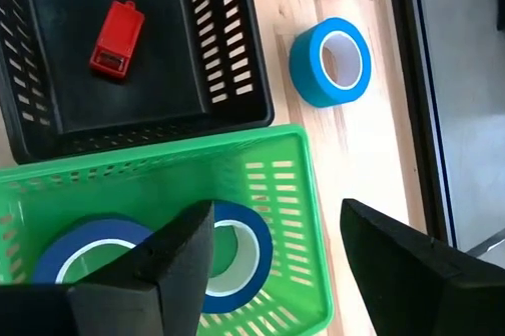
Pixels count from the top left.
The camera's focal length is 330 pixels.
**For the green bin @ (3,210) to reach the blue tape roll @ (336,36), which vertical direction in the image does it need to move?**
up

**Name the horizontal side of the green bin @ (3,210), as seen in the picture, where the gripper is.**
right

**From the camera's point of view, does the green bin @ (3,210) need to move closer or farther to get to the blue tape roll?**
farther

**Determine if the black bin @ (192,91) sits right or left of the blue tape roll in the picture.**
left

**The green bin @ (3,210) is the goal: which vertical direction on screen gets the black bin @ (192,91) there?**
down

